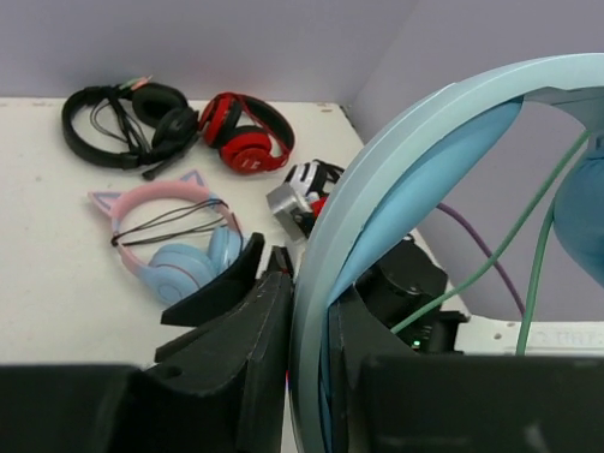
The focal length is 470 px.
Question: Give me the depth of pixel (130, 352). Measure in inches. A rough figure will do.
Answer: 23 inches

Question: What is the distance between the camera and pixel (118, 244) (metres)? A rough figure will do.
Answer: 0.62 metres

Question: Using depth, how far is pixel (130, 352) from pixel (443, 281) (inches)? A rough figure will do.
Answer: 15 inches

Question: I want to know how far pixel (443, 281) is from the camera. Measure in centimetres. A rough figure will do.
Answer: 40 centimetres

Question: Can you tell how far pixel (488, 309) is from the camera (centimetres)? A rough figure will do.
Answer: 87 centimetres

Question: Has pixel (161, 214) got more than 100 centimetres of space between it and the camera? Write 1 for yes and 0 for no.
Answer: 0

